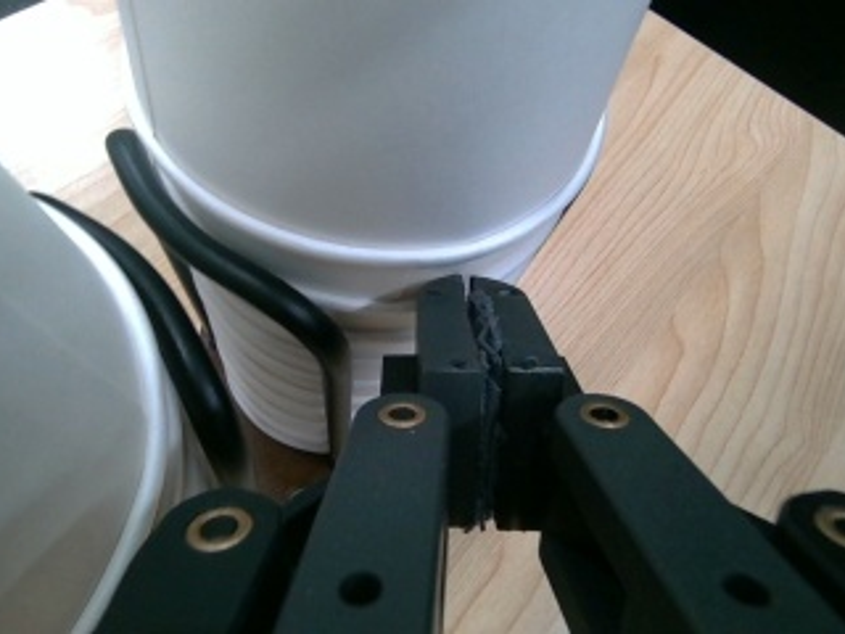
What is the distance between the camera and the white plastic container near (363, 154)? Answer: 3.3 in
